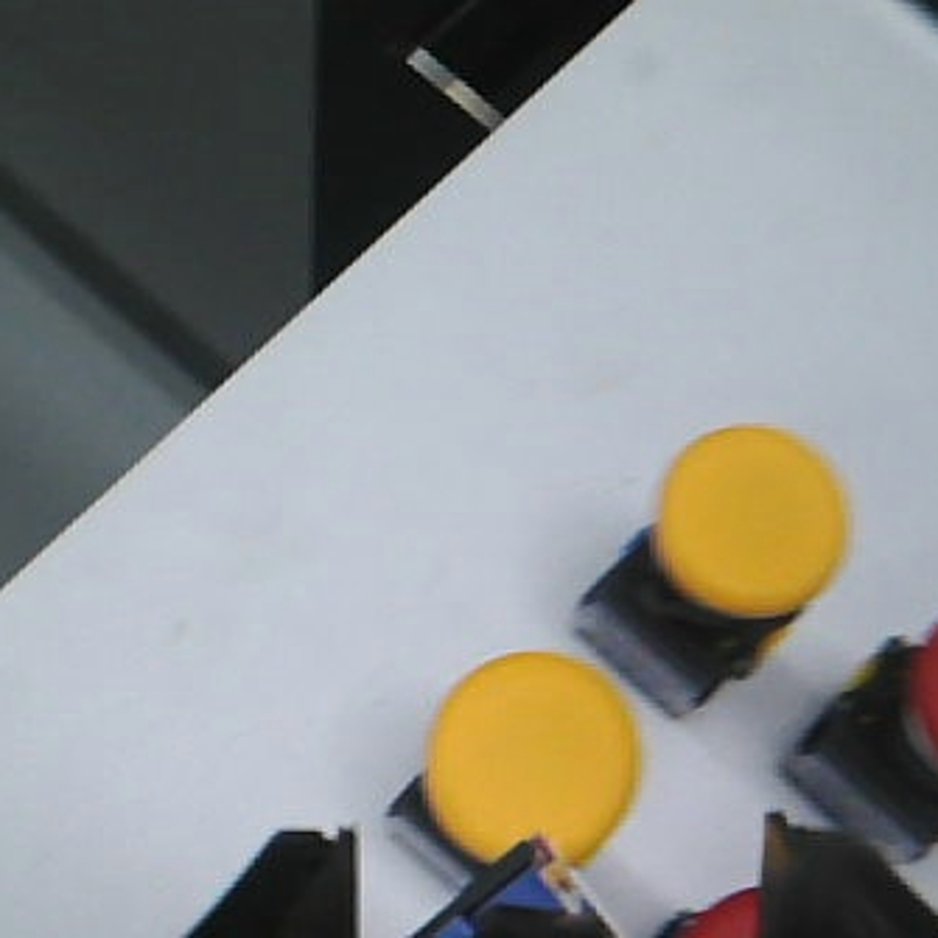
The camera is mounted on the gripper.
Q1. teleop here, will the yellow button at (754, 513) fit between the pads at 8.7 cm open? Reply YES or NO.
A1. YES

